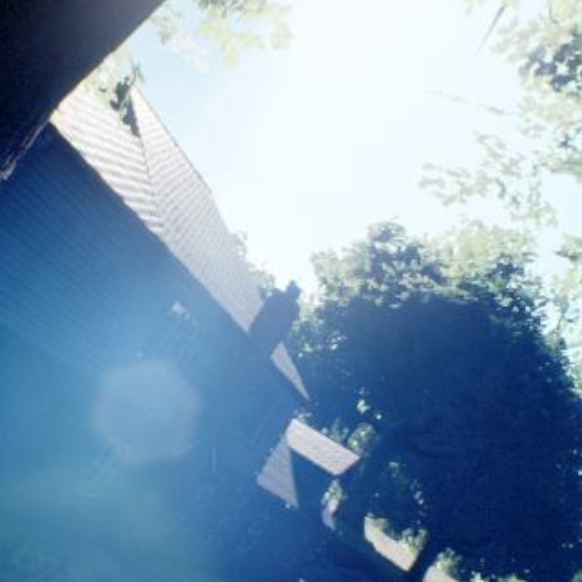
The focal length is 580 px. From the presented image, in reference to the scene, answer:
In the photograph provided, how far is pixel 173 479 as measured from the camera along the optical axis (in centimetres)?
1579

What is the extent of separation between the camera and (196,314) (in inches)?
597

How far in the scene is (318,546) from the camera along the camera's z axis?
28623mm

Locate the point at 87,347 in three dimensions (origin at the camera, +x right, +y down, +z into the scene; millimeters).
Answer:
(-4591, 1282, 12427)

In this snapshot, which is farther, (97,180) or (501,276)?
(501,276)

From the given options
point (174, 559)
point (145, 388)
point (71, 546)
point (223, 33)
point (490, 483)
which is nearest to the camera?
point (223, 33)

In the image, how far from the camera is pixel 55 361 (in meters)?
11.8

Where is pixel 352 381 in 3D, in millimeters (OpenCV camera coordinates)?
(4986, 8072, 52526)

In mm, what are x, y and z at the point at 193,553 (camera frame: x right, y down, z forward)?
(-3404, 8986, 19275)

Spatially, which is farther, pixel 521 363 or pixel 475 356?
pixel 521 363

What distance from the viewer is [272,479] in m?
22.7

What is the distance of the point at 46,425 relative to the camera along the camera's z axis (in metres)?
12.2

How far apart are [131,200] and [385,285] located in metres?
45.8

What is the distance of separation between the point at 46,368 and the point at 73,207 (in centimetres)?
352

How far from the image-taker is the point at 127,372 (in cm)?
1375

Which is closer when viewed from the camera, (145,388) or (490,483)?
(145,388)

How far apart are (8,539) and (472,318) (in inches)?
1724

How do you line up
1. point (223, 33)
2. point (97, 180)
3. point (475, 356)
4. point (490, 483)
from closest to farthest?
point (223, 33)
point (97, 180)
point (475, 356)
point (490, 483)

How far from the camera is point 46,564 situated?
1061 centimetres

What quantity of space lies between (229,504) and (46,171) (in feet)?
46.1

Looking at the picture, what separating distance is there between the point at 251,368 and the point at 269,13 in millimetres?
14513

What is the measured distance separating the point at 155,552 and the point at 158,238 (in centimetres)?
951

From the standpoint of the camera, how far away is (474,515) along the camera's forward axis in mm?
63928
